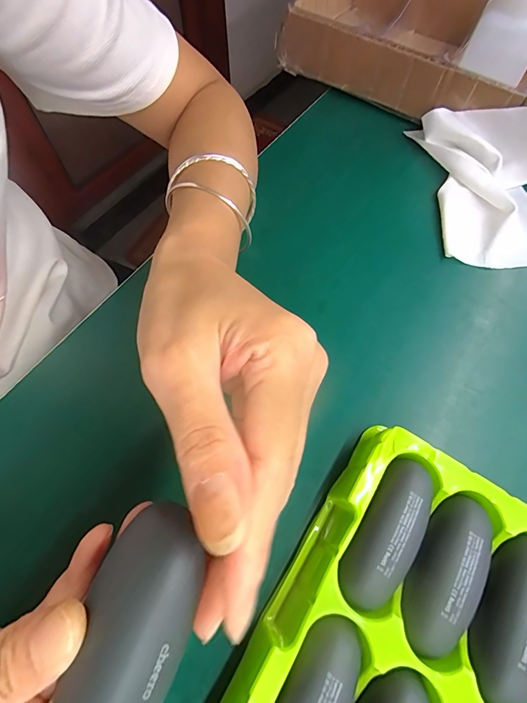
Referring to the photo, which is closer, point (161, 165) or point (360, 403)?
point (360, 403)

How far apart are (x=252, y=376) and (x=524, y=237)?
266 millimetres

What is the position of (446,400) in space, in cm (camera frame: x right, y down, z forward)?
(11.3, 2.9, 23.0)

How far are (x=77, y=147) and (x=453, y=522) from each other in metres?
1.352

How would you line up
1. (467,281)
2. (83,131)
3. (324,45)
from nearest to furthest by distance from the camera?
(467,281) < (324,45) < (83,131)

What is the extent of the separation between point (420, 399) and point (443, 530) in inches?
2.99

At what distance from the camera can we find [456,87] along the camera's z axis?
301mm

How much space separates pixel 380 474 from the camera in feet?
0.611

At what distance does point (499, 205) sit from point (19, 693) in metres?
0.370

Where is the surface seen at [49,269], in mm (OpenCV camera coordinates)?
(-189, -75, 332)

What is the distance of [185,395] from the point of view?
0.125m

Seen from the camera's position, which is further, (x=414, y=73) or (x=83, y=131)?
(x=83, y=131)

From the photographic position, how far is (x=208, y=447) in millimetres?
118

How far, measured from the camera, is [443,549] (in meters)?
0.173

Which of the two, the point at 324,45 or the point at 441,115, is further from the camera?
the point at 324,45

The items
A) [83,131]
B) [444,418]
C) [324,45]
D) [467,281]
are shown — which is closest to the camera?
[444,418]

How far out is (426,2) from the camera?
371 millimetres

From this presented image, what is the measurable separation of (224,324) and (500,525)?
16.0 cm

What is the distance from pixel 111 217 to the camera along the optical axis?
118.1cm

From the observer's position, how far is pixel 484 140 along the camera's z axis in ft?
0.958

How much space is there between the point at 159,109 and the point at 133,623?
30.4cm

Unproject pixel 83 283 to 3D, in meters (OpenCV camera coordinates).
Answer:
(-0.181, -0.072, 0.379)

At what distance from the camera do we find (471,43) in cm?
28.9
